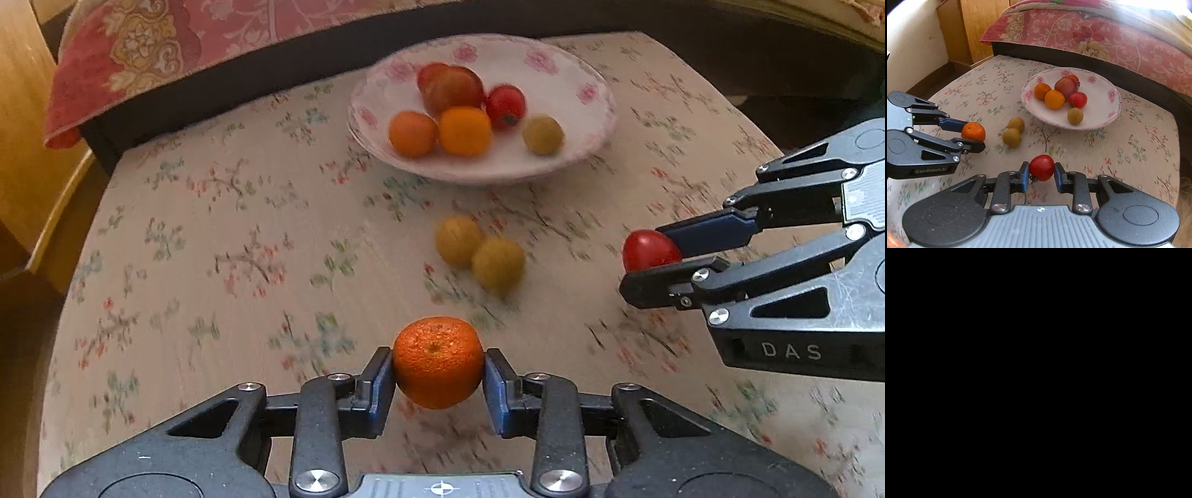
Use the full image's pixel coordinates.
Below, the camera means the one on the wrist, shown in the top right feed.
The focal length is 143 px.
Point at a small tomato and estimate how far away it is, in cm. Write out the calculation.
Position in the image: (1042, 167)
Edge pixels: (1042, 154), (1042, 181)
Size in the image = 181 - 154 = 27 px
Real size ~ 2.7 cm
Distance = focal length * real size / size in the image = 143 * 2.7 / 27 = 14.3 cm
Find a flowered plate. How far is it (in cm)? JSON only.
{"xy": [1106, 114], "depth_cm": 22.2}
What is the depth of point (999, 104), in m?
0.27
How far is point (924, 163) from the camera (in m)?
0.09
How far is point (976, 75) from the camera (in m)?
0.36
